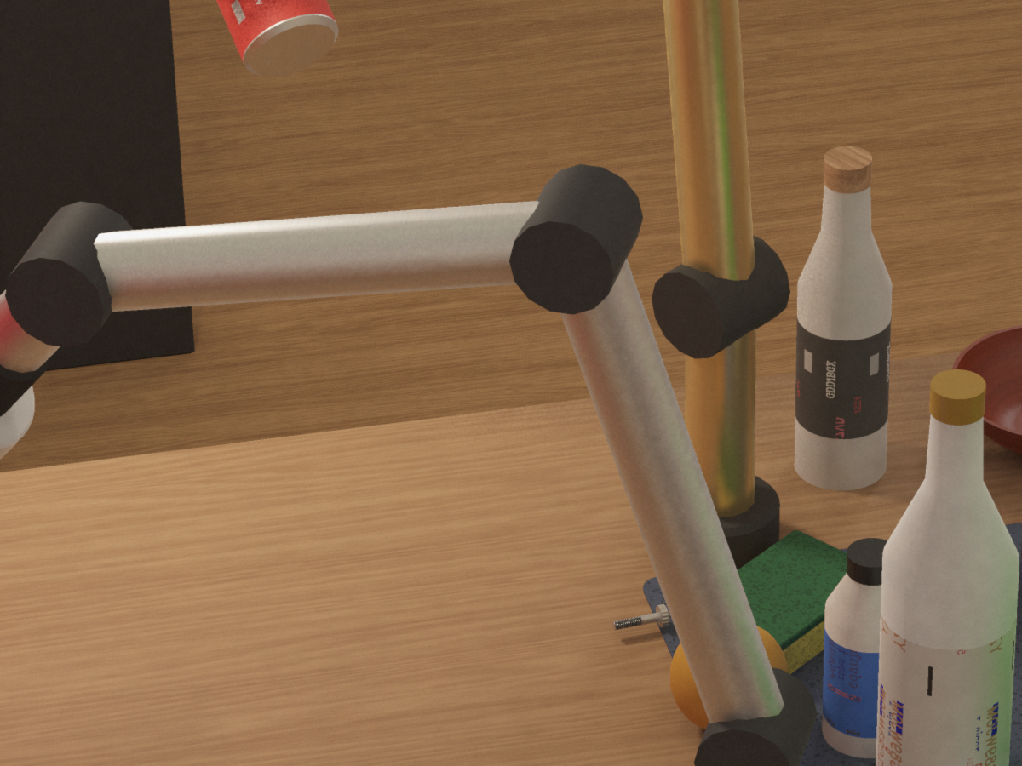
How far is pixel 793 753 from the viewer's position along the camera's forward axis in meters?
2.370

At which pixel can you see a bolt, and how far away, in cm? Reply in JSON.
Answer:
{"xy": [645, 619], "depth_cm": 267.4}

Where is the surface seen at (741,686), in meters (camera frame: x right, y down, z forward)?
(0.125, 0.165, 2.358)

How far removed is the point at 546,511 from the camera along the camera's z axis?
2794 millimetres

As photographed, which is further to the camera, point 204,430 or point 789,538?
point 204,430

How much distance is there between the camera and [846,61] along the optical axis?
4635mm

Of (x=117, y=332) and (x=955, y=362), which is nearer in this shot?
(x=955, y=362)

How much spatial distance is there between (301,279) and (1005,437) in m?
0.683

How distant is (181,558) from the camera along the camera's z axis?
2.757 meters

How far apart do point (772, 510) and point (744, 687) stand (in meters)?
0.379

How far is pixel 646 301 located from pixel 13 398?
1900mm

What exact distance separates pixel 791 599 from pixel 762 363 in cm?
149.1

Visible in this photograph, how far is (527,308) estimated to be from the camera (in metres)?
4.228

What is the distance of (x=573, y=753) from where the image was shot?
2579mm

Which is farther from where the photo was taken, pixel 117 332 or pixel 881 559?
pixel 117 332

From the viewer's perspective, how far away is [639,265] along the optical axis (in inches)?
169.00

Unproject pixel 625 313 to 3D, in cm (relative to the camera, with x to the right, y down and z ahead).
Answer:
(6.0, -3.6, 225.7)

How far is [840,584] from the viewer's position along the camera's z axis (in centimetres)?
253.4
